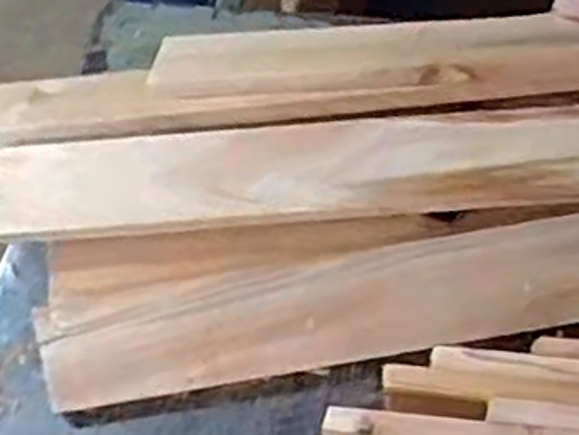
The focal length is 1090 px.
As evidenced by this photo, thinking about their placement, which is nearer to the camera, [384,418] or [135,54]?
[384,418]

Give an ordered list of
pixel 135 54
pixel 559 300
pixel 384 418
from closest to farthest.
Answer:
pixel 384 418 < pixel 559 300 < pixel 135 54

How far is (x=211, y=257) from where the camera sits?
2.312 feet

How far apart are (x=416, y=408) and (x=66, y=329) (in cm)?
23.3

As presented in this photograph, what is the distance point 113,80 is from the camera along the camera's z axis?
2.544ft

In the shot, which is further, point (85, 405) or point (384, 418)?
point (85, 405)

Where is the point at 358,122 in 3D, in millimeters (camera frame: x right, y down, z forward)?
(46, -63, 716)

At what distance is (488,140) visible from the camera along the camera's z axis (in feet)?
2.302

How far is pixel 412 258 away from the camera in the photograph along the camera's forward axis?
2.289 feet

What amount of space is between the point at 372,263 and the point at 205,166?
5.07 inches

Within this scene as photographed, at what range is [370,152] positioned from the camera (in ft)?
2.316

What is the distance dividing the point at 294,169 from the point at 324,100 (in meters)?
0.056

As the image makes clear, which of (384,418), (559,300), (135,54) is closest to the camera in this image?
(384,418)

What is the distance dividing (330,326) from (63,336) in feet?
0.553

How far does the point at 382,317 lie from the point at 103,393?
0.592 feet

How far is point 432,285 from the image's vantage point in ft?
2.282

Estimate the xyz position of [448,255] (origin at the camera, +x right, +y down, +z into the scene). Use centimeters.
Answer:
(10.2, 2.4, 69.5)

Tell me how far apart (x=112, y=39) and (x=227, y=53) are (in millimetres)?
169

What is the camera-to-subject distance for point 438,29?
2.444ft

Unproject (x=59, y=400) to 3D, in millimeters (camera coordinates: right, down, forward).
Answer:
(-143, 114, 696)

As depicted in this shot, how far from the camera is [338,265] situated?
2.290ft

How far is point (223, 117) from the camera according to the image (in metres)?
0.735

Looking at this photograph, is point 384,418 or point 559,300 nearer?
point 384,418
